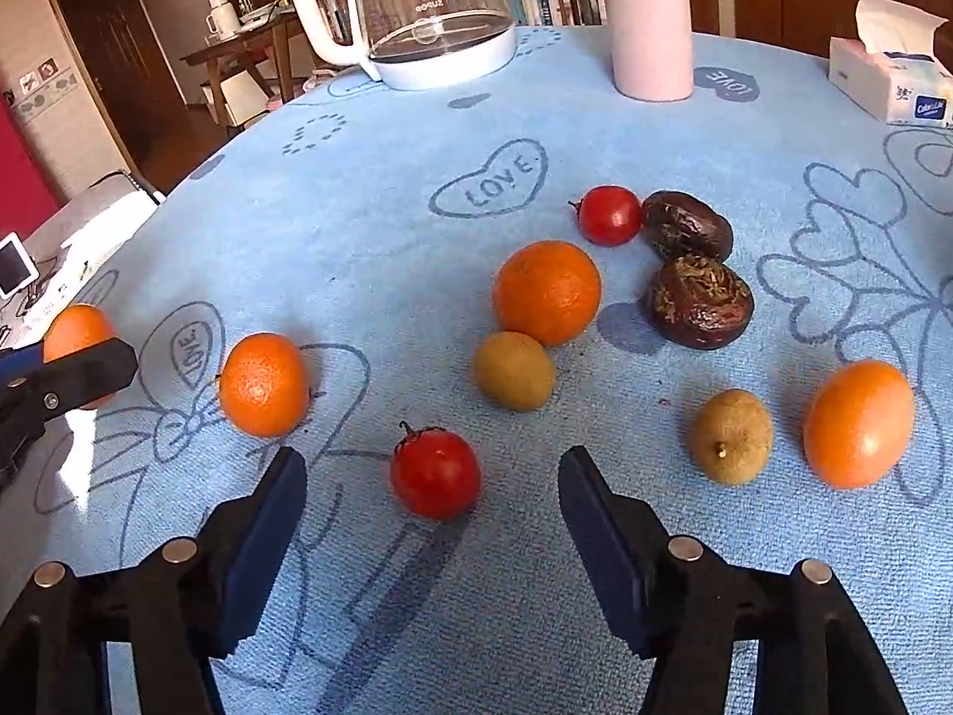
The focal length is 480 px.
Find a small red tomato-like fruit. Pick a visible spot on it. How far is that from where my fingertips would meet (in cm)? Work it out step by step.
Where the fingertips would meet: pixel (432, 466), depth ≈ 12.9 cm
Small red tomato-like fruit: pixel (436, 475), depth ≈ 13.2 cm
Ahead = object depth - fingertip depth = 13.2 - 12.9 = 0.3 cm
Right of the fingertips ≈ 0.1 cm
Down from the fingertips ≈ 0.4 cm
Total distance = sqrt(ahead^2 + right^2 + down^2) = sqrt(0.3^2 + 0.1^2 + 0.4^2) = 0.5 cm
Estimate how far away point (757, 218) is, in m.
0.191
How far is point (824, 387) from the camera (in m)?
0.109
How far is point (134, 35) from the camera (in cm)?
348.0
